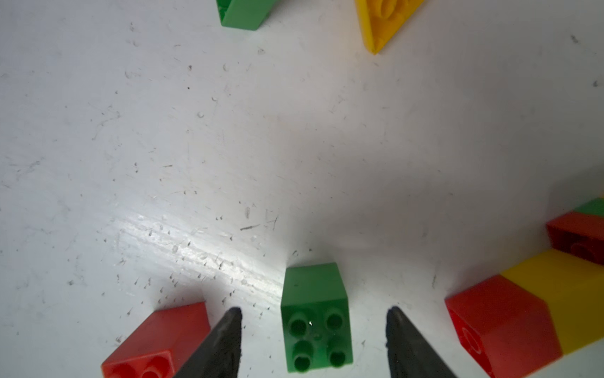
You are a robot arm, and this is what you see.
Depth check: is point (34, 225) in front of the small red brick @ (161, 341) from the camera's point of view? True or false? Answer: False.
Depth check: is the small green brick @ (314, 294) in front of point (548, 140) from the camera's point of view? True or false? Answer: True.
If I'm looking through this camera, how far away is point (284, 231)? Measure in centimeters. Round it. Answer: 15 cm.
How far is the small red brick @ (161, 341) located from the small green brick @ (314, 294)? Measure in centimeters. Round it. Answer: 8 cm.
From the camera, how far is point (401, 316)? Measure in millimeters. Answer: 85 mm.
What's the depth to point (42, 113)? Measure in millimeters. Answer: 139 mm.
